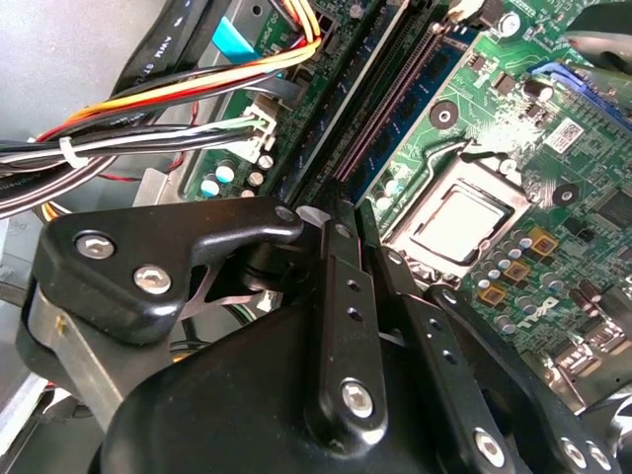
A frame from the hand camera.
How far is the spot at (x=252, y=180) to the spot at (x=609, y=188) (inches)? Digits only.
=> 6.5
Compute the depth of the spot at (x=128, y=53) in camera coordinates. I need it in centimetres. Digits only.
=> 16.3
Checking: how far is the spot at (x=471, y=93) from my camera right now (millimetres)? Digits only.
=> 158
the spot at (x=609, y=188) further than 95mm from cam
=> Yes.
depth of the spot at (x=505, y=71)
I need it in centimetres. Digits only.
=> 15.3
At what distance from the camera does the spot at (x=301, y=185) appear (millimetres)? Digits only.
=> 164
